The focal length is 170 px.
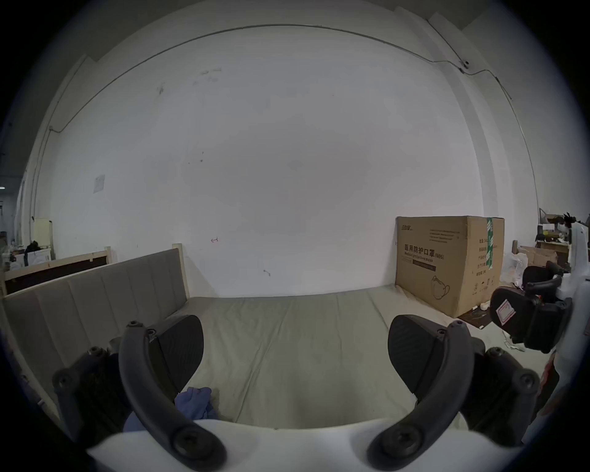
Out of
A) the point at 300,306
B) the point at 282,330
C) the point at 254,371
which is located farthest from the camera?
the point at 300,306

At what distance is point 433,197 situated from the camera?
3.665ft

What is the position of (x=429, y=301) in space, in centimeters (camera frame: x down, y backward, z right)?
(37.1, -76.1, 76.2)

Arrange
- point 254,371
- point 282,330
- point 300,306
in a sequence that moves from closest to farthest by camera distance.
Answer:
point 254,371
point 282,330
point 300,306

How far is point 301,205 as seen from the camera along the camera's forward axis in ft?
3.504

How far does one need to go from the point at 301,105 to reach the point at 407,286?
4.746 feet

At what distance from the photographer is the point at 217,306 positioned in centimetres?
91.8

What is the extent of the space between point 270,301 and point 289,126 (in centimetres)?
113.5

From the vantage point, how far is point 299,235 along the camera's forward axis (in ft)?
3.549

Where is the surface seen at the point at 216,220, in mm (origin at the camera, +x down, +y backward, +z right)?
(-103, -1043, -501)

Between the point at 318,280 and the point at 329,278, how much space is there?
0.252 feet

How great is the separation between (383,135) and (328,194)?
0.669m

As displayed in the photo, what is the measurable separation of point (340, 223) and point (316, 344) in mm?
739

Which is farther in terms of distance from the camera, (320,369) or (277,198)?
(277,198)

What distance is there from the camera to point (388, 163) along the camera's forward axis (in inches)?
42.27

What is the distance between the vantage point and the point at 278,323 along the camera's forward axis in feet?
2.489

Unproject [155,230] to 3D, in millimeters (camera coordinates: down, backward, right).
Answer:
(-48, -1017, -1023)

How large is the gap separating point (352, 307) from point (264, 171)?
95.4cm

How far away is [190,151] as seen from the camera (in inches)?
38.93

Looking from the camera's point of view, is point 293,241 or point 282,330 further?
point 293,241

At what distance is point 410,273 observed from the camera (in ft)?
3.204

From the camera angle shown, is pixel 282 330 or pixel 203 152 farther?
pixel 203 152

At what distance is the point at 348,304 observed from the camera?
0.909m
